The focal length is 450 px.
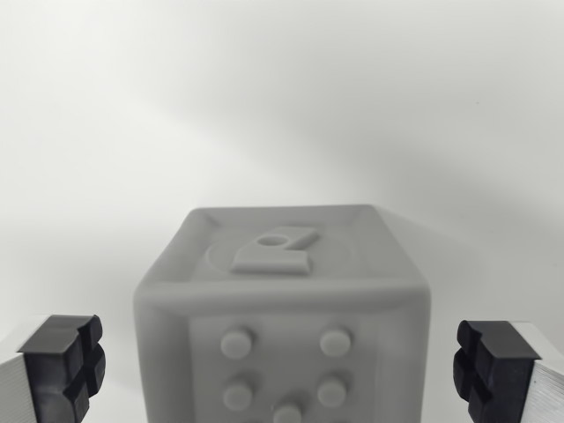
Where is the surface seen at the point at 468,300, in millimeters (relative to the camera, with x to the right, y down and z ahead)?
(56, 28, 141)

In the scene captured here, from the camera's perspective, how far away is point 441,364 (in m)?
0.148

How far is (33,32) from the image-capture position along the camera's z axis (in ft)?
0.392

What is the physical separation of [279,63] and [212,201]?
1.72 inches

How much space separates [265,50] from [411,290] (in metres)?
0.075

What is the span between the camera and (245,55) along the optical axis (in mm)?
121

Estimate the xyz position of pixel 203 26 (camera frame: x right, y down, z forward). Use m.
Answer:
(-0.023, -0.049, 0.119)

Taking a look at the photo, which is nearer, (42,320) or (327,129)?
(42,320)

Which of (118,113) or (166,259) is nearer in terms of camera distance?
(166,259)

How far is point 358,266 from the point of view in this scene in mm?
94

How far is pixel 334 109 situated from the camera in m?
0.125

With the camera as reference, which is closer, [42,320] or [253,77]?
[42,320]

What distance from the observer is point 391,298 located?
3.32 inches

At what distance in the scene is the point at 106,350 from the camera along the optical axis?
14.7 centimetres

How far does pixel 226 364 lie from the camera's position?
89mm

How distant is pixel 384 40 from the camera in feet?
0.392

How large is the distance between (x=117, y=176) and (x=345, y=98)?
6.9 centimetres

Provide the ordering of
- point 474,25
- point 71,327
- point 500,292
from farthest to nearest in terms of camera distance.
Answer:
point 500,292, point 474,25, point 71,327

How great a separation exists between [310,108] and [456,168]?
0.045m

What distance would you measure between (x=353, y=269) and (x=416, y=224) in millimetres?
50

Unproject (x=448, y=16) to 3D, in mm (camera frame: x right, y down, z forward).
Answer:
(42, -52, 118)

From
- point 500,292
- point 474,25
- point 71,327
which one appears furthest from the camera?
point 500,292
